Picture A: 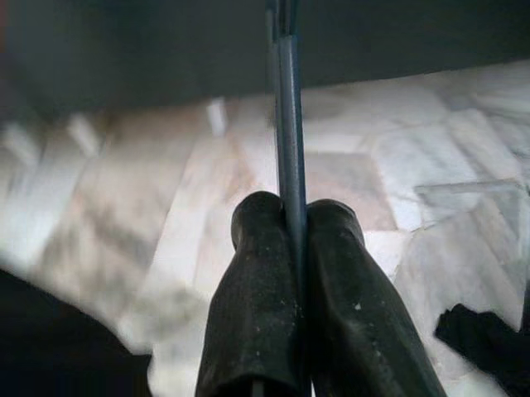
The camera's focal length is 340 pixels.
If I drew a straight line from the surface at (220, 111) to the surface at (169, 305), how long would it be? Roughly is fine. 55 cm
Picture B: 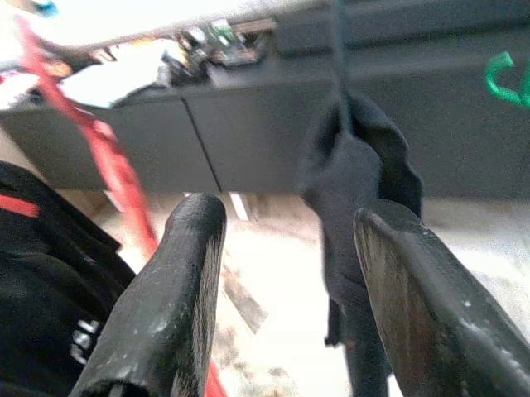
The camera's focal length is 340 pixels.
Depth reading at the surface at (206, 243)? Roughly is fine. 7 cm
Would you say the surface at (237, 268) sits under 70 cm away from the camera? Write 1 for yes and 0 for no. 0
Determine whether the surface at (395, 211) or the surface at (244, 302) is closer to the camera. The surface at (395, 211)
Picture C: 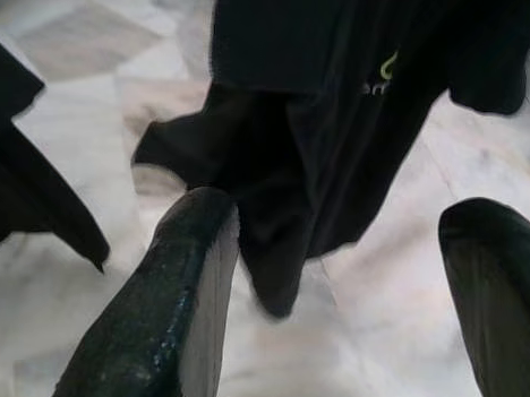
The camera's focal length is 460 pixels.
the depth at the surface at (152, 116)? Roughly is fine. 105 cm
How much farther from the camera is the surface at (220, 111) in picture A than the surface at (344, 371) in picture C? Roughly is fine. 21 cm
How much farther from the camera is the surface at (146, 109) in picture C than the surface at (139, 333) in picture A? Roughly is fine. 30 cm
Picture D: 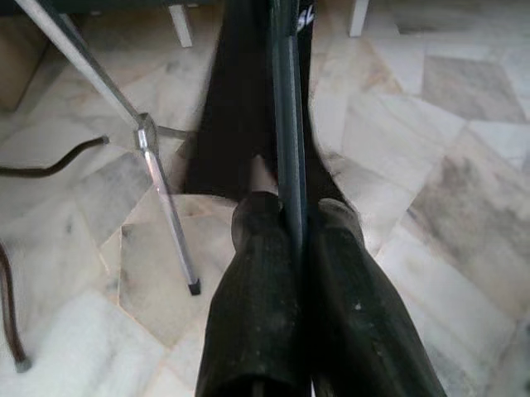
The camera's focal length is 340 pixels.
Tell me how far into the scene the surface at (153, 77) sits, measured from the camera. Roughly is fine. 112 cm
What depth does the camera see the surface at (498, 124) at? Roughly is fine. 95 cm
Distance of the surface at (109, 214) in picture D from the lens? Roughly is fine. 89 cm
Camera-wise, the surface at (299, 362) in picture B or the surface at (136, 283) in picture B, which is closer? The surface at (136, 283) in picture B
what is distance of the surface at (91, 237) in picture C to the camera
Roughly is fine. 70 cm
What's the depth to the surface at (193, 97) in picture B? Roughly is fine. 83 cm
